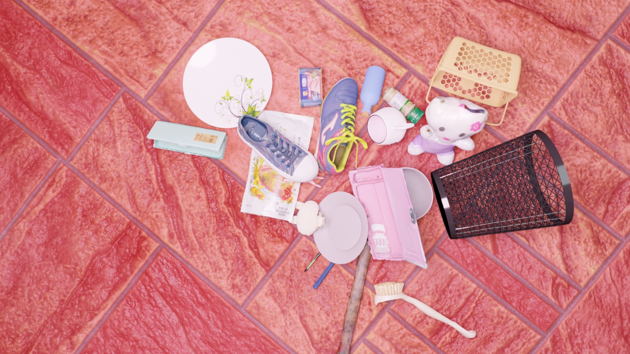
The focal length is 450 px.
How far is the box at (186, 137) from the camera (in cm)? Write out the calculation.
Endpoints: (148, 133), (225, 147)
Real span ≈ 19.8 cm
Span in pixels = √((225 - 148)² + (147 - 133)²) = 78 px
Distance = focal length · real span / span in pixels = 450 · 19.8 / 78 = 114.2 cm
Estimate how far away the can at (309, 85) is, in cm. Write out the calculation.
Endpoints: (309, 67), (311, 106)
Real span ≈ 9.7 cm
Span in pixels = √((311 - 309)² + (106 - 67)²) = 39 px
Distance = focal length · real span / span in pixels = 450 · 9.7 / 39 = 111.9 cm
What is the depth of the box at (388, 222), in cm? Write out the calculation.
Endpoints: (373, 165), (400, 260)
Real span ≈ 22.4 cm
Span in pixels = √((400 - 373)² + (260 - 165)²) = 99 px
Distance = focal length · real span / span in pixels = 450 · 22.4 / 99 = 101.8 cm
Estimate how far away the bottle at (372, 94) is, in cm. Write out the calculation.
Endpoints: (377, 65), (364, 117)
Real span ≈ 12.8 cm
Span in pixels = √((377 - 364)² + (117 - 65)²) = 54 px
Distance = focal length · real span / span in pixels = 450 · 12.8 / 54 = 106.7 cm
